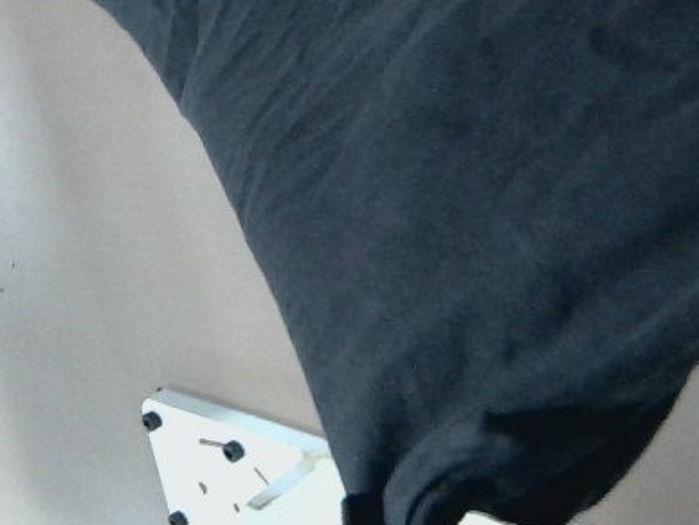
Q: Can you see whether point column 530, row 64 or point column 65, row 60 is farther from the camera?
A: Point column 65, row 60.
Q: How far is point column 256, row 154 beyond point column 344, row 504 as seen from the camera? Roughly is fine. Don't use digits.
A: Seventy-six millimetres.
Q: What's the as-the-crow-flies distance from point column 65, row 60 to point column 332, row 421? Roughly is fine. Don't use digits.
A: Two hundred fifteen millimetres.
